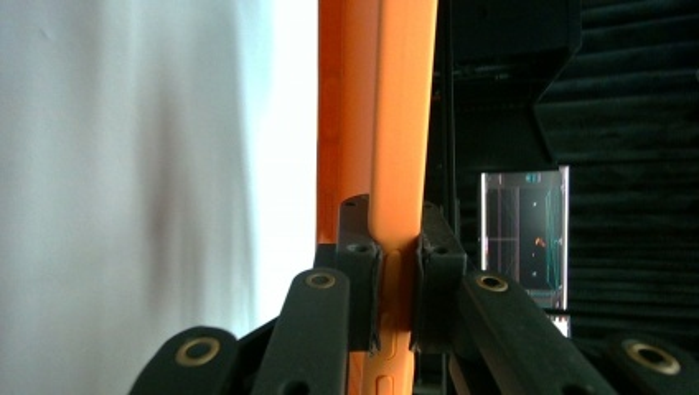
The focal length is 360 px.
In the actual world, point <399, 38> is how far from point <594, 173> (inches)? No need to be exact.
About 74 in.
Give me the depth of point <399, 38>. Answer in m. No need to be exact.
About 0.07 m.
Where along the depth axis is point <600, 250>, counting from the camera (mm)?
About 1630 mm.
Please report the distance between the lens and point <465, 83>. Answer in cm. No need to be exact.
About 158 cm.
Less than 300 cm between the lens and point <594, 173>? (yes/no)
Yes.
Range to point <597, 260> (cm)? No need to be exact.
About 164 cm.
